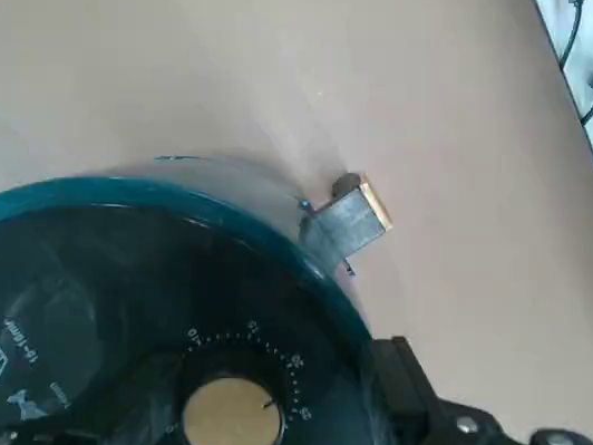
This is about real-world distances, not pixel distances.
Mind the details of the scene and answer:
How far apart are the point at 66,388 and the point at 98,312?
31mm

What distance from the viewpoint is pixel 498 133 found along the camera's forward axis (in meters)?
0.41

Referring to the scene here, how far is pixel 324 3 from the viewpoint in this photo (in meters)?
0.39

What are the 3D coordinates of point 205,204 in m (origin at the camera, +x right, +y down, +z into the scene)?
(-0.031, -0.006, 0.149)

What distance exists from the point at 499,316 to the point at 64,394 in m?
0.41

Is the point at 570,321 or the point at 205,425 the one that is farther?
the point at 570,321

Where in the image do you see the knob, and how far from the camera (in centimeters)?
(231, 421), 13.7 centimeters

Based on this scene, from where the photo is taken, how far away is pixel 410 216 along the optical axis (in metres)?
0.42

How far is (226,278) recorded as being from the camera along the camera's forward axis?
15.0cm

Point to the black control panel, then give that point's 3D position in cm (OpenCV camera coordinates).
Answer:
[75,354], at (-7.8, 4.6, 15.2)

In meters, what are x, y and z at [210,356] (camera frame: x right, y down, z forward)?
(-0.029, 0.045, 0.146)

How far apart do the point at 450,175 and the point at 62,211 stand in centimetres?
35.4

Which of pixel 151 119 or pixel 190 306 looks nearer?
pixel 190 306

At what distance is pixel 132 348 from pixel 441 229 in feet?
1.10

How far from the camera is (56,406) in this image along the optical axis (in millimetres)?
155

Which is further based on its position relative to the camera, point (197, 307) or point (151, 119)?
point (151, 119)

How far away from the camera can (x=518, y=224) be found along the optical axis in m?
0.42

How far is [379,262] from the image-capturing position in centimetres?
42.4

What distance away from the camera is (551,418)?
454 millimetres
